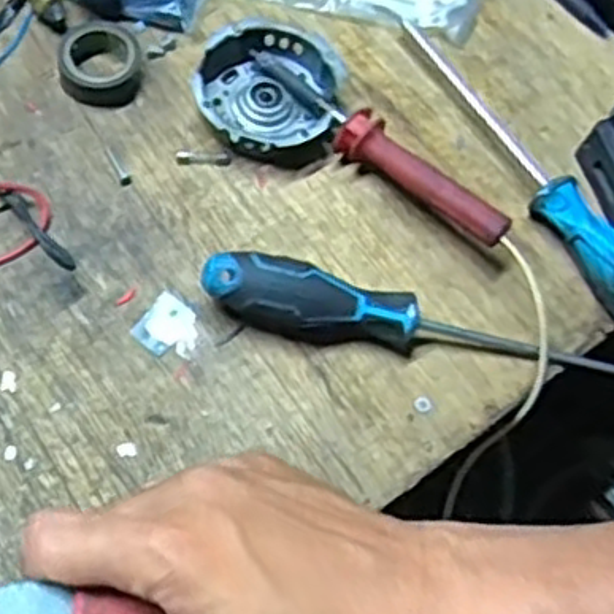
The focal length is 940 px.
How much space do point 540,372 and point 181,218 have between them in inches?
8.38

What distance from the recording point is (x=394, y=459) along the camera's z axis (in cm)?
50.1

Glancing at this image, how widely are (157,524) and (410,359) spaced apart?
248 millimetres

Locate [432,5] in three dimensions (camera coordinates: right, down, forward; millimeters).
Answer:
(79, -192, 609)

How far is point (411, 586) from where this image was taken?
1.014 feet

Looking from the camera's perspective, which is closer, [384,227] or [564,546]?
[564,546]

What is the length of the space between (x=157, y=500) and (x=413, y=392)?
0.227m

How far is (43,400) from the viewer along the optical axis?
48.0cm

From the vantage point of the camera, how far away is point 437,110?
1.927ft

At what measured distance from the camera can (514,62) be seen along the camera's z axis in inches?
24.18

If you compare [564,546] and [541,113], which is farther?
[541,113]

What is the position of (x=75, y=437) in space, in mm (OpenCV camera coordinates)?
(-119, 67, 477)

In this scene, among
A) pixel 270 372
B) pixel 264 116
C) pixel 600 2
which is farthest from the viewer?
pixel 600 2

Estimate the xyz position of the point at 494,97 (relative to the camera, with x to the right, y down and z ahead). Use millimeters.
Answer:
(115, -130, 602)

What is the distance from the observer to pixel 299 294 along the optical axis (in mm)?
486

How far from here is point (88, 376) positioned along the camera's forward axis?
1.611ft

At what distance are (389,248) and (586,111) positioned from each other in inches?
6.38

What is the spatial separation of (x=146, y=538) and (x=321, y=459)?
0.673ft

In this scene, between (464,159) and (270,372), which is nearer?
(270,372)

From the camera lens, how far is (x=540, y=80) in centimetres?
61.0

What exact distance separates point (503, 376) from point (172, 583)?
27.9 centimetres

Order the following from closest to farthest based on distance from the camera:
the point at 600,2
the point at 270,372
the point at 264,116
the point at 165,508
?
the point at 165,508, the point at 270,372, the point at 264,116, the point at 600,2

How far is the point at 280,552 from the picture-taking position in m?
0.302
